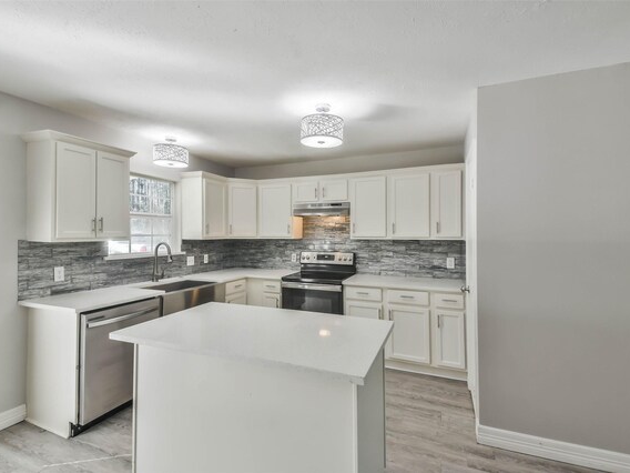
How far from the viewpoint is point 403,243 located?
13.2ft

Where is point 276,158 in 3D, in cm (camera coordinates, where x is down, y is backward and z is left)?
(-108, -447, 53)

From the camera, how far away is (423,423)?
249 centimetres

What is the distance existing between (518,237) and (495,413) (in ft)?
3.94

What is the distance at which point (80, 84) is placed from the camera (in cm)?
221

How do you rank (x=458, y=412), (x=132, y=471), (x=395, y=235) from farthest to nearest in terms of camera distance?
1. (x=395, y=235)
2. (x=458, y=412)
3. (x=132, y=471)

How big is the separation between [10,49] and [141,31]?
2.74ft

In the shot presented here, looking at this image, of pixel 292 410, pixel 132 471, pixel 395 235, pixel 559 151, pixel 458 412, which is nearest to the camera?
pixel 292 410

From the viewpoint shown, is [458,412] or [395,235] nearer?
[458,412]

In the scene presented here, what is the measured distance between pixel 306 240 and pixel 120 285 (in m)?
2.36

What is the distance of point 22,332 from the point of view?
244 centimetres

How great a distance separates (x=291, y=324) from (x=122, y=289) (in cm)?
200

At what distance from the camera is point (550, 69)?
6.79ft

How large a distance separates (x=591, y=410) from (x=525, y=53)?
7.16 ft

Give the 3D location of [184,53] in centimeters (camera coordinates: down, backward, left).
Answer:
(-105, -185, 75)

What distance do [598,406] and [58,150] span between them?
13.3 feet

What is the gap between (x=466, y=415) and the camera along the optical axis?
8.55 ft

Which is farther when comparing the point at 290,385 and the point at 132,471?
the point at 132,471

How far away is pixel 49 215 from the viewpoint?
2.36 metres

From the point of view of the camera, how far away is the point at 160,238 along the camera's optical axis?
3835mm

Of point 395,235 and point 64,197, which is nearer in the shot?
point 64,197

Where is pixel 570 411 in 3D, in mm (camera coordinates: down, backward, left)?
(1101, -2092, -1608)

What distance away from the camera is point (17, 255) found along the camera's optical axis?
7.87ft
